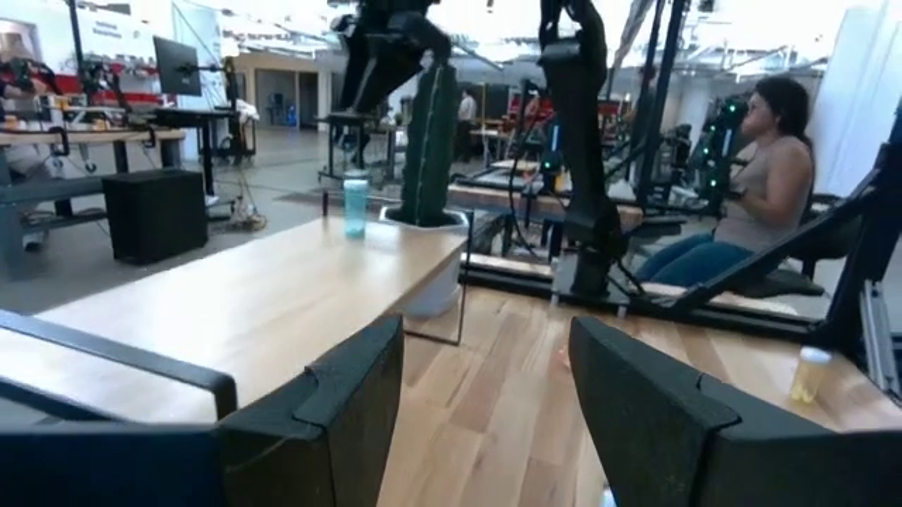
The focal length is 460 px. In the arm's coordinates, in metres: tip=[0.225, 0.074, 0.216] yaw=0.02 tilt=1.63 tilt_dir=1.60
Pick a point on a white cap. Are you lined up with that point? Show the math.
White cap: pixel (355, 183)
Going straight down, the gripper lands: below the picture
Offset right in the picture ≈ -0.121 m
Offset up in the picture ≈ 0.411 m
Picture right, in the arm's axes = (cos(yaw), sin(yaw)) = (cos(0.02), sin(0.02)) = (1.000, 0.020)
Picture up, in the arm's axes = (-sin(yaw), cos(yaw)) = (-0.020, 1.000)
Move = offset right × picture right + offset up × picture up = -0.121 × (1.000, 0.020) + 0.411 × (-0.020, 1.000) = (-0.129, 0.409) m
Goal = tip + move = (0.225, 0.074) + (-0.129, 0.409) = (0.096, 0.483) m
Length of the move = √((-0.129)² + 0.409²) = 0.429 m
Lined up (within 0.02 m)? 0.429 ≥ 0.02, so no
